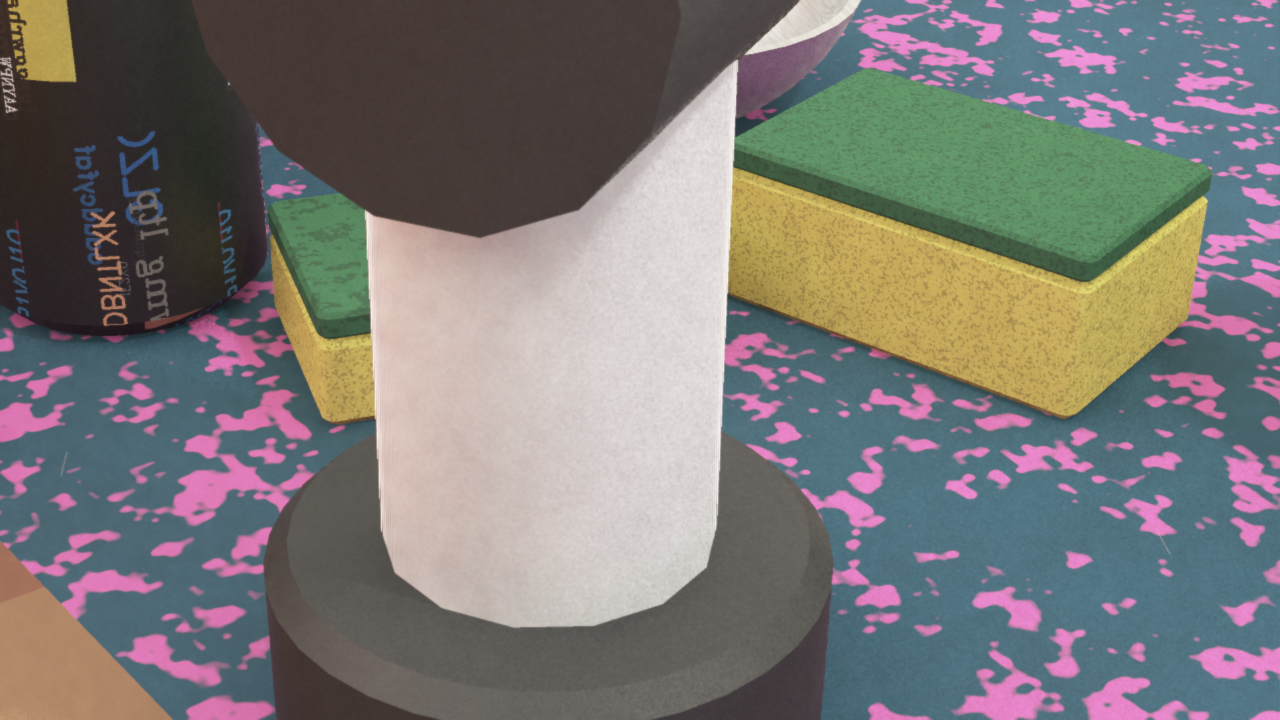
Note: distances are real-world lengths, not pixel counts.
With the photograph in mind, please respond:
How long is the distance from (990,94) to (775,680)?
31.1 centimetres

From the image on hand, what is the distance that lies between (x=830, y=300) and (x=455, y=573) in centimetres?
17.0

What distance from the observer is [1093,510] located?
41.3 centimetres

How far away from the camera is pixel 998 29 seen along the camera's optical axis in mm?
639

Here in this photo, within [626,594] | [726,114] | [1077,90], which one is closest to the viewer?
[726,114]

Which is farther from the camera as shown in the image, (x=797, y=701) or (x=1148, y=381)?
(x=1148, y=381)

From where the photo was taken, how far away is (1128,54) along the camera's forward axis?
0.623 metres

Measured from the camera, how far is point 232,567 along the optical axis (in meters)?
0.391

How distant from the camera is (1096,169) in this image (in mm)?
458

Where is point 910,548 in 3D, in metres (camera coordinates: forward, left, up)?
(0.400, -0.051, -0.036)

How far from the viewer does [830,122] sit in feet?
1.567

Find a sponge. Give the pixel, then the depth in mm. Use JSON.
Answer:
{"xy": [966, 236], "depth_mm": 437}

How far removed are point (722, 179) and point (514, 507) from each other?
56 millimetres

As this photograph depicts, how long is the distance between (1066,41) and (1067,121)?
6.1cm

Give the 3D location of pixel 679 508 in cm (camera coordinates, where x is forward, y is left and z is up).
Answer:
(32.0, -0.6, -2.2)

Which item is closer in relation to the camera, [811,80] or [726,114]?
[726,114]

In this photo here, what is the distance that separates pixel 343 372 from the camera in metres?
0.427

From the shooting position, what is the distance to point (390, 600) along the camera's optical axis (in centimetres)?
32.4
